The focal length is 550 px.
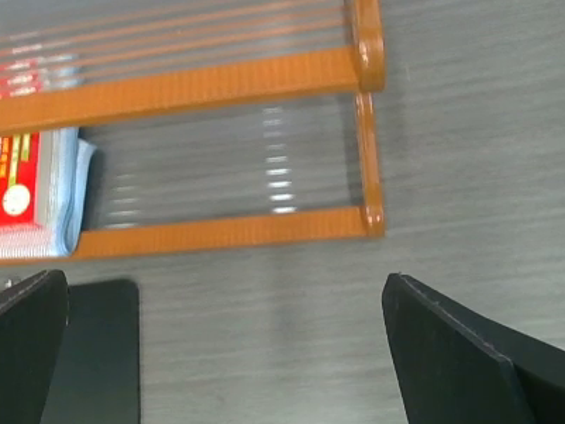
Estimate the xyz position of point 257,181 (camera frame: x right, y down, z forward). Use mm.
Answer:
(-19, -23, 411)

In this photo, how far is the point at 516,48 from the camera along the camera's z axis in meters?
0.413

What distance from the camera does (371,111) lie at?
1.217 ft

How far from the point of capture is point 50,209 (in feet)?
1.288

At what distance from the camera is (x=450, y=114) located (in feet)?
1.334

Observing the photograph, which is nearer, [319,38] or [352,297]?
[352,297]

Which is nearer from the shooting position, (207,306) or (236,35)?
(207,306)

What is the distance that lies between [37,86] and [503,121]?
34.6 centimetres

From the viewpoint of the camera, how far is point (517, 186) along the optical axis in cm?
38.7

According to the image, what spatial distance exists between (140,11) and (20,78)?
116 mm

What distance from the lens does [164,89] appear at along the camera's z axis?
26.9 cm

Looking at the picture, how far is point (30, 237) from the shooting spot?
1.296ft

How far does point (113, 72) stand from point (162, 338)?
0.215m

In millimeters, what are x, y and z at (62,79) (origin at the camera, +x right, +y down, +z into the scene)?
(-173, -105, 421)

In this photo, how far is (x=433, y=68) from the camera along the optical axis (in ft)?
1.373

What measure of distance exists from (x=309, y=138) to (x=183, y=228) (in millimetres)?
114

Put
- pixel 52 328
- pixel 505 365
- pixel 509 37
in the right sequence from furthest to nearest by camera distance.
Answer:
pixel 509 37 → pixel 52 328 → pixel 505 365

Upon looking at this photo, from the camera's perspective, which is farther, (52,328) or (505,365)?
(52,328)

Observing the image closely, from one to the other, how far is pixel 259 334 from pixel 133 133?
0.618ft

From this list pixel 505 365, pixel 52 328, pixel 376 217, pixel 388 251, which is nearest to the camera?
pixel 505 365

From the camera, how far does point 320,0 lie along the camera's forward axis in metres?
0.439

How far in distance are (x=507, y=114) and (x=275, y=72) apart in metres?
0.211

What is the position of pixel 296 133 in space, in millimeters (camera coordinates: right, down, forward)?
(10, -59, 416)
